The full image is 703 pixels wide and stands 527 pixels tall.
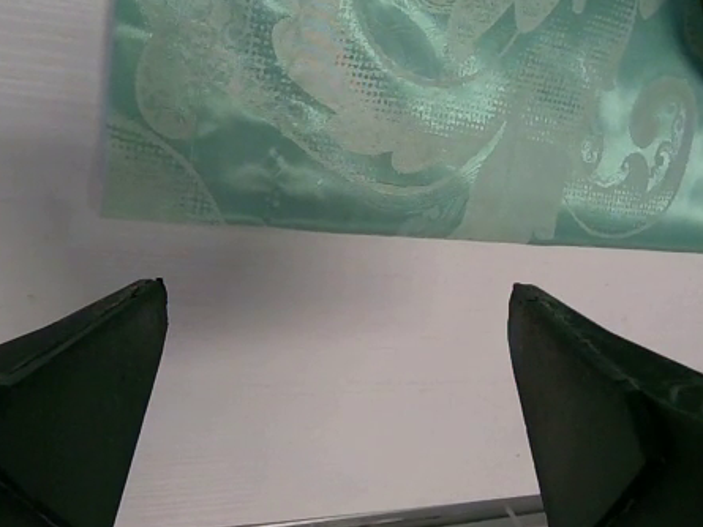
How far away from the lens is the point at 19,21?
18.4 centimetres

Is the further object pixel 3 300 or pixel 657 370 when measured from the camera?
pixel 3 300

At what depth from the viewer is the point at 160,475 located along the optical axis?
29.7 centimetres

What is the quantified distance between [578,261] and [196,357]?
0.607ft

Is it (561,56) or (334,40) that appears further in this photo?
(561,56)

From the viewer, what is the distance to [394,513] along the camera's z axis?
36.4cm

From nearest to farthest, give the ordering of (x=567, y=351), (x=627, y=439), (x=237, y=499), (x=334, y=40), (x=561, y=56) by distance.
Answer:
(x=627, y=439)
(x=567, y=351)
(x=334, y=40)
(x=561, y=56)
(x=237, y=499)

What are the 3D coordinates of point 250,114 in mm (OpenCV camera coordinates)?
(-35, -52, 215)

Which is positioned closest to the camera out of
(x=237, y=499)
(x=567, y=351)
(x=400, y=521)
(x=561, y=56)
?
(x=567, y=351)

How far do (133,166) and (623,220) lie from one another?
21.8cm

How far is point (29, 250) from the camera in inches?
8.74

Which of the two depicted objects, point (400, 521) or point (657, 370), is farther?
point (400, 521)

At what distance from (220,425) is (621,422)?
0.767 ft

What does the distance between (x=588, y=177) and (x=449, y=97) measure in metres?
0.081

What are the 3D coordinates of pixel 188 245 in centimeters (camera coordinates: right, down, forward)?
(-6.2, -0.7, 23.9)

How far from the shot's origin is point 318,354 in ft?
0.936

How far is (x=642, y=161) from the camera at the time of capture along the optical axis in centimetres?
27.6

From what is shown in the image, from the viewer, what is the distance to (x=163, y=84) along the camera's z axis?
0.202 meters

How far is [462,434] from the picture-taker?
34.4cm

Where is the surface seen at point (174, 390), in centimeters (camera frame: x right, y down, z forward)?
(-7.7, 5.5, 27.3)

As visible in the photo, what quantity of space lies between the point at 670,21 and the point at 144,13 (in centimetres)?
20.3

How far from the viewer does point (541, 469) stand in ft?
0.411
